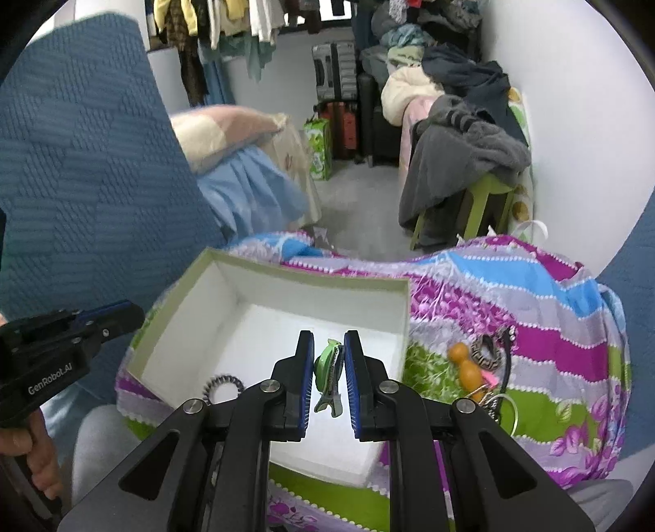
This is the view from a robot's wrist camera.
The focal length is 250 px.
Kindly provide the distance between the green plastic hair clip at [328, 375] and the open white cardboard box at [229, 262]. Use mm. 221
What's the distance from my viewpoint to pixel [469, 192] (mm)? 639
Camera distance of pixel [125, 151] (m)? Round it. 0.22
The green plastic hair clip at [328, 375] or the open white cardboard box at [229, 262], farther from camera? open white cardboard box
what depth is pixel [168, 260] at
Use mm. 323
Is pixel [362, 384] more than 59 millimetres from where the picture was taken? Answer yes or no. yes
